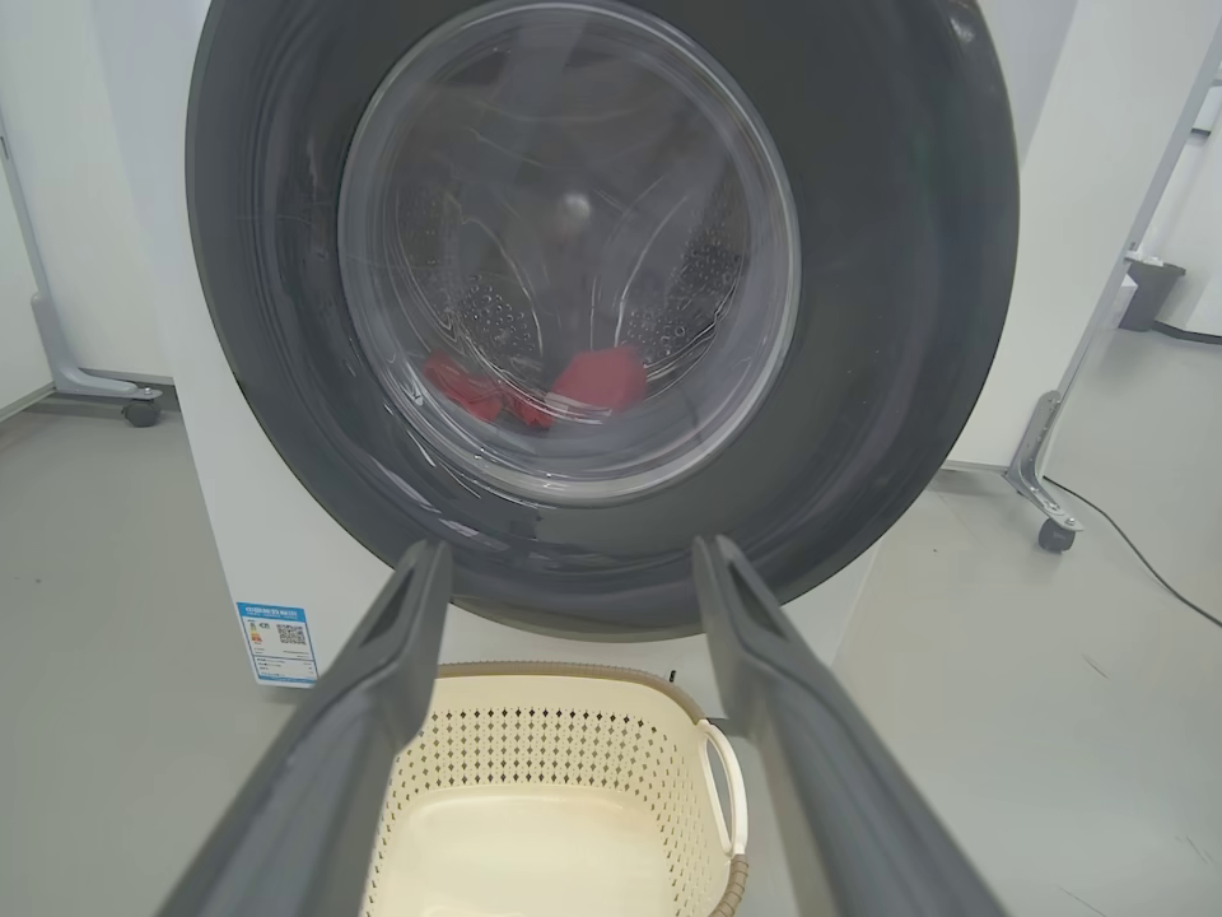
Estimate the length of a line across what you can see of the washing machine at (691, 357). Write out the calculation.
True size ~ 51.9 cm
Edges: (169, 357), (992, 357)
Apparent size = 992 - 169 = 823 px
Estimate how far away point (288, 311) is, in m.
0.41
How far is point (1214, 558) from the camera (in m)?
1.02
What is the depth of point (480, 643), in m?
0.56
